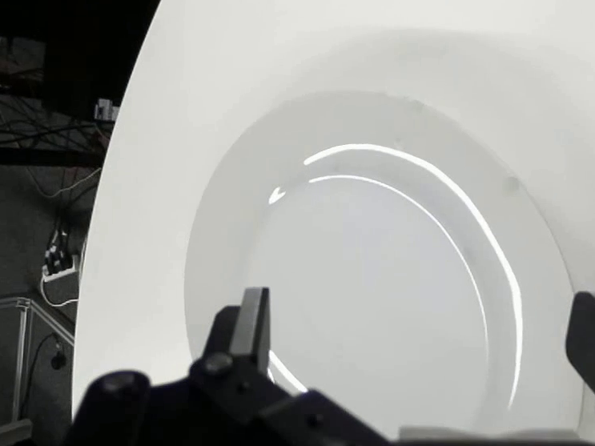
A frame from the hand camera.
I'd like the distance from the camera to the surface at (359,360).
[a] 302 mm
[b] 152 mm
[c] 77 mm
[a] 302 mm
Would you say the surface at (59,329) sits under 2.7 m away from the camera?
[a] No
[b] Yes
[b] Yes
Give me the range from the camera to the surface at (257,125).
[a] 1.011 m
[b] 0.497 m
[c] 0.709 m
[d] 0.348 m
[d] 0.348 m
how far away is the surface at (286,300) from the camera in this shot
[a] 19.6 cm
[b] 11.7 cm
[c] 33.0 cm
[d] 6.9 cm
[c] 33.0 cm
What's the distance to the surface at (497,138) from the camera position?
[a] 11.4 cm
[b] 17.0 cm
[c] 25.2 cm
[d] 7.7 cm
[c] 25.2 cm
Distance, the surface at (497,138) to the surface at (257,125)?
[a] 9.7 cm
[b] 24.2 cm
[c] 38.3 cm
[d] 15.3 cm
[d] 15.3 cm
